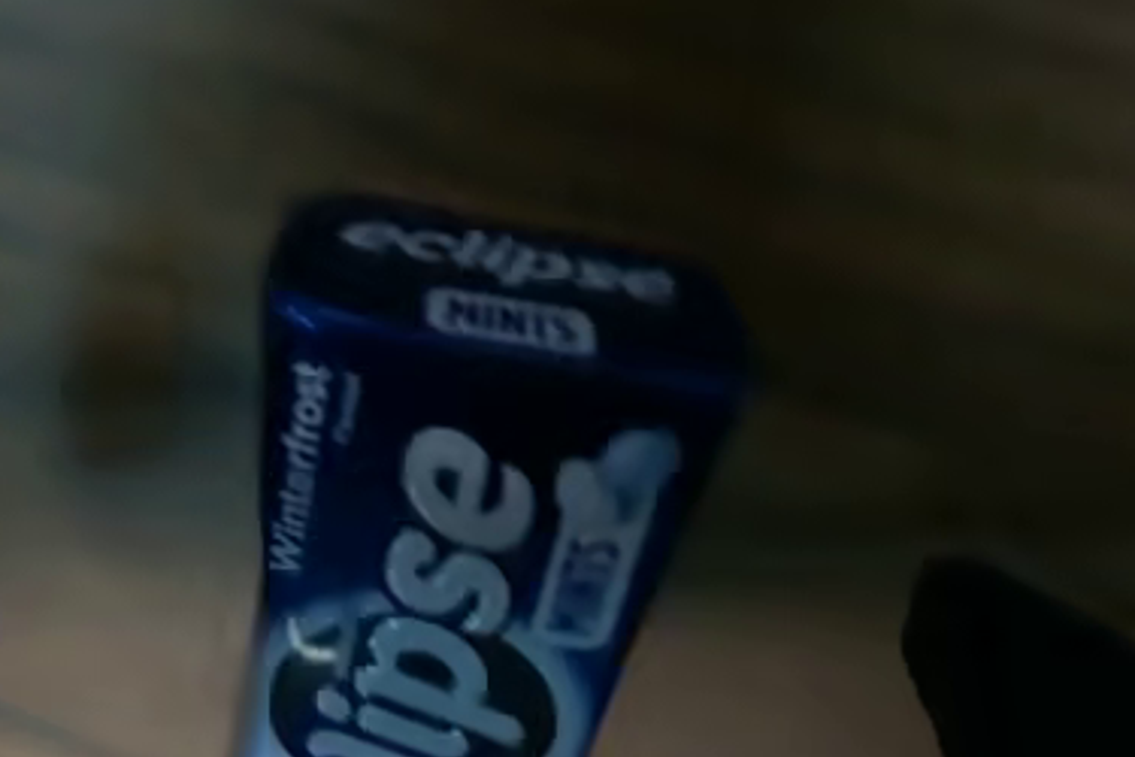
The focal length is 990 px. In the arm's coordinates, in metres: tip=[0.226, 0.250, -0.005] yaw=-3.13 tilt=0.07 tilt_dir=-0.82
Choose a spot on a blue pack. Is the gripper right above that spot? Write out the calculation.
Blue pack: pixel (479, 516)
Spot straight below the gripper: (460, 556)
Offset right in the picture ≈ 0.002 m
Offset up in the picture ≈ 0.015 m
Picture right, in the arm's axes = (cos(yaw), sin(yaw)) = (cos(-3.13), sin(-3.13)) = (-1.000, -0.012)
Picture up, in the arm's axes = (-sin(yaw), cos(yaw)) = (0.012, -1.000)
Move = offset right × picture right + offset up × picture up = 0.002 × (-1.000, -0.012) + 0.015 × (0.012, -1.000) = (-0.002, -0.015) m
Target = tip + move = (0.226, 0.250) + (-0.002, -0.015) = (0.224, 0.235) m
Length of the move = √((-0.002)² + (-0.015)²) = 0.015 m
Lined up (within 0.02 m)? 0.015 < 0.02, so yes
